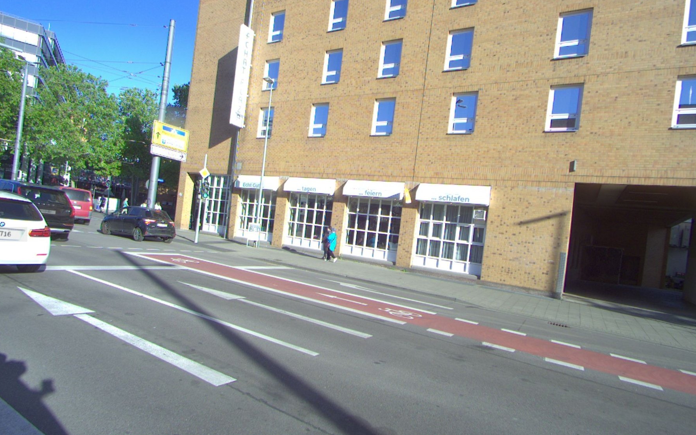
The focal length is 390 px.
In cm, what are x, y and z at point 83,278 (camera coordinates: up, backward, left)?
(-115, -746, 520)

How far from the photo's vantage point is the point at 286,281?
1099cm

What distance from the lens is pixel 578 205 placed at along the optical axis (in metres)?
21.5

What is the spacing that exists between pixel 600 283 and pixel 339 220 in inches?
673

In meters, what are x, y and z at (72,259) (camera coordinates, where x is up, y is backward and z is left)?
(-1.02, -9.59, 6.96)

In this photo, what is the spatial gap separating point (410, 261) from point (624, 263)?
19.1 meters

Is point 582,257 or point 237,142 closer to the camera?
point 237,142

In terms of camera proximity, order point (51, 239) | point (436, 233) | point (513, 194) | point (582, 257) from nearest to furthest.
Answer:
point (51, 239) → point (513, 194) → point (436, 233) → point (582, 257)

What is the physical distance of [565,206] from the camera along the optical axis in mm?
14809

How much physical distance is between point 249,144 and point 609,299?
19814 millimetres

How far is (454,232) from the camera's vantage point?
17225 mm

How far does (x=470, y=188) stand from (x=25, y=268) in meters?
14.9

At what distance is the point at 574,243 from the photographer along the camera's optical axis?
2305cm

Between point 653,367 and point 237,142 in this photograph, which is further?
point 237,142

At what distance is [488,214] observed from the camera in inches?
640

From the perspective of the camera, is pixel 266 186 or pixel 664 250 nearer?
pixel 266 186

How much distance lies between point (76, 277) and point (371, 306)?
20.0 feet

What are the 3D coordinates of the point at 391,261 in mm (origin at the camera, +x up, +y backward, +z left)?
(-2037, -18442, -2062)

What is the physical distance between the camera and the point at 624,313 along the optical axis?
42.7 ft

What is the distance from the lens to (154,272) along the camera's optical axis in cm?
945

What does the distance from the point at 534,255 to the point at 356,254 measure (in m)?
8.13

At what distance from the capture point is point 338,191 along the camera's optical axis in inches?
789

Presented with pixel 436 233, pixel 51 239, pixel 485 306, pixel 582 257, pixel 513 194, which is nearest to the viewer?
pixel 51 239
